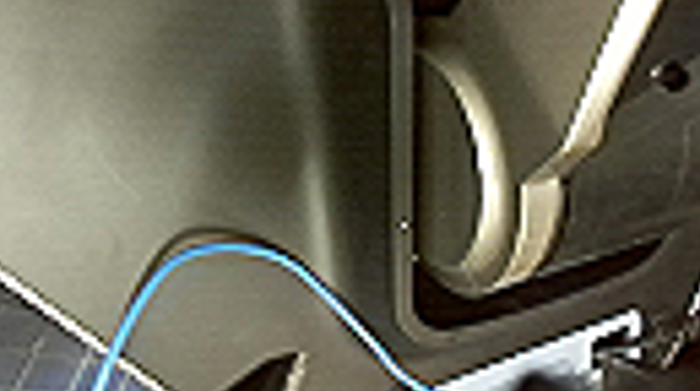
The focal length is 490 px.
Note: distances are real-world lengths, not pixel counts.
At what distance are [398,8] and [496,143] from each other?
69mm

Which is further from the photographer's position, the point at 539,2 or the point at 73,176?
the point at 73,176

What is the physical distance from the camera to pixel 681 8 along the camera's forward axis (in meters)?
0.128

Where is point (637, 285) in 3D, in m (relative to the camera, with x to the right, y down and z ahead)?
(0.222, 0.069, 0.367)

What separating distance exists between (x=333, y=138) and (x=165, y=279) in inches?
4.03

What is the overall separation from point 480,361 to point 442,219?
0.506 ft

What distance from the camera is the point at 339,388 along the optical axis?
0.936 feet

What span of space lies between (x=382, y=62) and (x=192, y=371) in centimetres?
17.7

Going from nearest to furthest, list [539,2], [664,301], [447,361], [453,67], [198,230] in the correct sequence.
1. [539,2]
2. [453,67]
3. [198,230]
4. [447,361]
5. [664,301]

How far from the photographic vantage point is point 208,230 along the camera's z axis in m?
0.233

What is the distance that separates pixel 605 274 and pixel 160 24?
296mm

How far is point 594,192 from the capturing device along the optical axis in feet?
0.609

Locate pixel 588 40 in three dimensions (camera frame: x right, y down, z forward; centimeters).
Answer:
(7.1, -4.6, 14.0)

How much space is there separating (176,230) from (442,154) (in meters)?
0.126

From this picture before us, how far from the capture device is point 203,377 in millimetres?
250

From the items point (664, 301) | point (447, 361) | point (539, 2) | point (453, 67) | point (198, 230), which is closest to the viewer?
point (539, 2)

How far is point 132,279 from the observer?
0.225m

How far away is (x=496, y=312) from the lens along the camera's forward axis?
286 mm

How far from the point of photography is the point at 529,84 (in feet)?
0.532

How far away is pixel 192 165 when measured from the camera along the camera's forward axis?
22.3cm

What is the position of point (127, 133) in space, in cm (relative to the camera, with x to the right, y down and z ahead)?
(-9.5, -2.7, 21.0)

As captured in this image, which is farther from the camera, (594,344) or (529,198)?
(594,344)

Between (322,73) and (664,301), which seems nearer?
(322,73)
